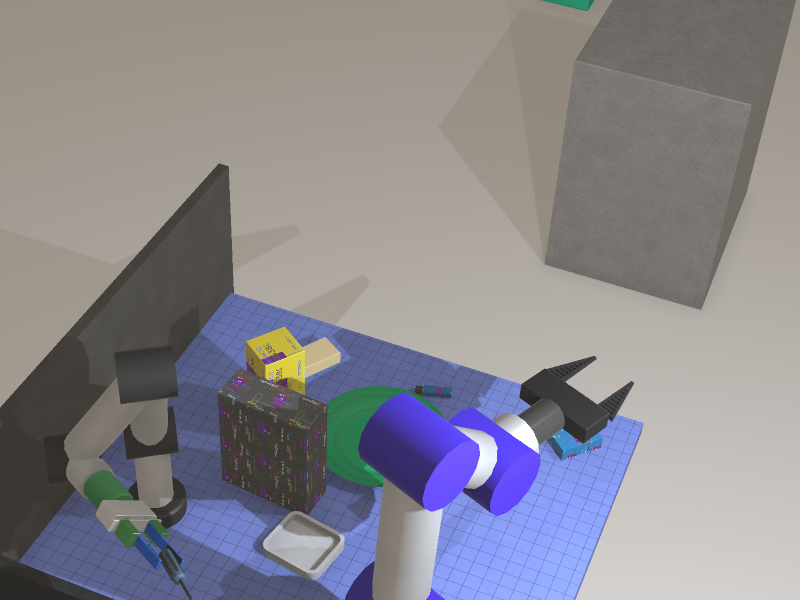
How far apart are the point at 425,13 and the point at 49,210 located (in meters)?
1.647

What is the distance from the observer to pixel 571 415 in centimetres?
208.2

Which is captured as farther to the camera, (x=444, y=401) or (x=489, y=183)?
(x=489, y=183)

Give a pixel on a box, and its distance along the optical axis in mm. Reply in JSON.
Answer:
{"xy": [273, 441], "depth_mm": 2252}

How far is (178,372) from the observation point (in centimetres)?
257.4

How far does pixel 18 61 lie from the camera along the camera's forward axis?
4.707 m

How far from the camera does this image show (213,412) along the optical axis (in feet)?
8.210

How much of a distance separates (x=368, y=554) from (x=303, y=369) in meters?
0.330

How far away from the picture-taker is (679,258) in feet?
12.578

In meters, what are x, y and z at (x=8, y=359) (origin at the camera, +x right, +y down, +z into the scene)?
(-1.006, 0.153, 3.646)

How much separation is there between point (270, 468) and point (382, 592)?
1.301ft

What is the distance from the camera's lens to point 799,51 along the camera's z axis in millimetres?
4986

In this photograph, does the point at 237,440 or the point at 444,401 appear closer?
the point at 237,440

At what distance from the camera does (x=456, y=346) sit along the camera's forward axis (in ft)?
12.335

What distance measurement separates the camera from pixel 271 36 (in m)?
4.900

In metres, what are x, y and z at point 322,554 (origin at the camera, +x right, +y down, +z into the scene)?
(-0.124, 0.408, 2.273)

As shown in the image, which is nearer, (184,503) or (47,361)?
(47,361)

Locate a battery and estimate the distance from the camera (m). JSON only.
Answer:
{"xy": [433, 391], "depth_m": 2.545}

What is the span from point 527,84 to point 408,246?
3.183ft
